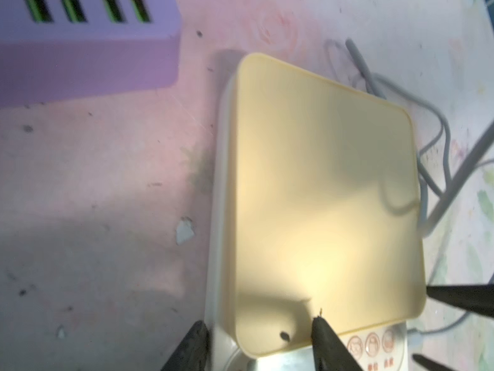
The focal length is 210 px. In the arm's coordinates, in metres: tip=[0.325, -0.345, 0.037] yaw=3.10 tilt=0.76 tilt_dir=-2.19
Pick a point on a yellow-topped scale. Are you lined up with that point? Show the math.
Yellow-topped scale: pixel (323, 202)
Where the gripper would land if lowered vertically: (259, 321)
Gap right in the image ≈ 0.033 m
Gap up in the image ≈ 0.051 m
Image right, in the arm's axes = (cos(yaw), sin(yaw)) = (cos(3.10), sin(3.10)) = (-0.999, 0.042)
Image up, in the arm's axes = (-sin(yaw), cos(yaw)) = (-0.042, -0.999)
Move = gap right · image right + gap up · image up = 0.033 · (-0.999, 0.042) + 0.051 · (-0.042, -0.999) = (-0.035, -0.050) m
New position = tip + move = (0.325, -0.345) + (-0.035, -0.050) = (0.290, -0.395) m
Length of the move = √((-0.035)² + (-0.050)²) = 0.061 m
Lined up (within 0.02 m)? 0.061 ≥ 0.02, so no
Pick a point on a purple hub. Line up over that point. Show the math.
Purple hub: pixel (61, 57)
Where the gripper would land if lowered vertically: (259, 321)
Gap right in the image ≈ -0.077 m
Gap up in the image ≈ 0.094 m
Image right, in the arm's axes = (cos(yaw), sin(yaw)) = (cos(3.10), sin(3.10)) = (-0.999, 0.042)
Image up, in the arm's axes = (-sin(yaw), cos(yaw)) = (-0.042, -0.999)
Move = gap right · image right + gap up · image up = -0.077 · (-0.999, 0.042) + 0.094 · (-0.042, -0.999) = (0.073, -0.097) m
New position = tip + move = (0.325, -0.345) + (0.073, -0.097) = (0.398, -0.442) m
Length of the move = √(0.073² + (-0.097)²) = 0.121 m
Lined up already (within 0.02 m)? 0.121 ≥ 0.02, so no
